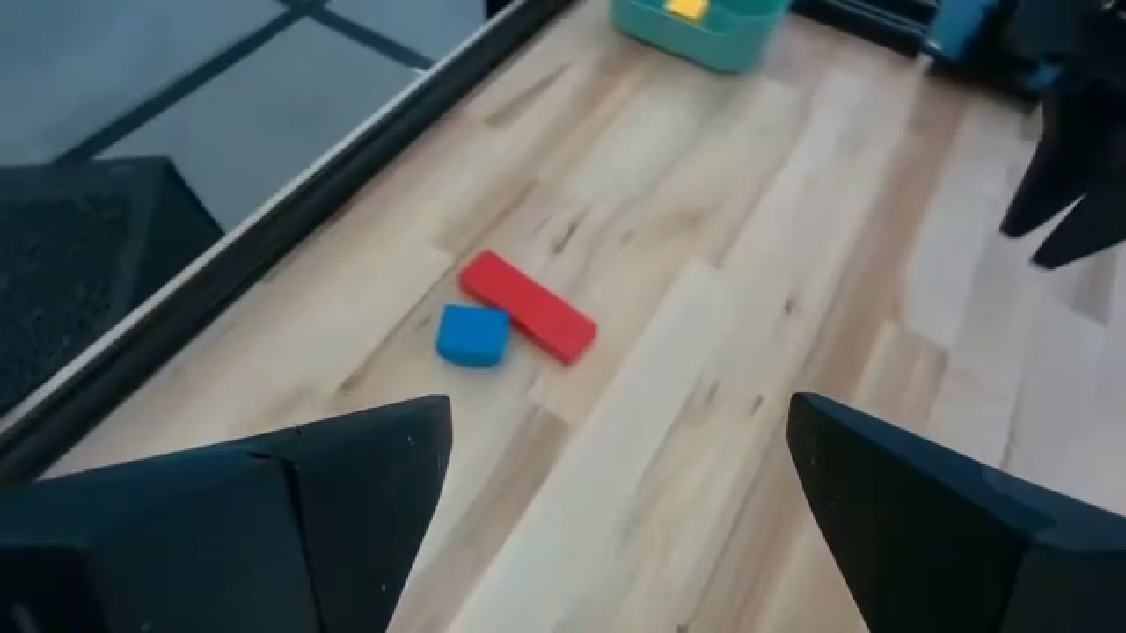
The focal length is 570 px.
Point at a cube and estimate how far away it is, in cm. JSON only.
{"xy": [470, 334], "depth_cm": 33.3}
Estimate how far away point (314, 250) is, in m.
0.382
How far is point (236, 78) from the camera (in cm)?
173.3
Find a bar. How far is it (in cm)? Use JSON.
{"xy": [526, 306], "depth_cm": 35.2}
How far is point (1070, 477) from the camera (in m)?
0.329
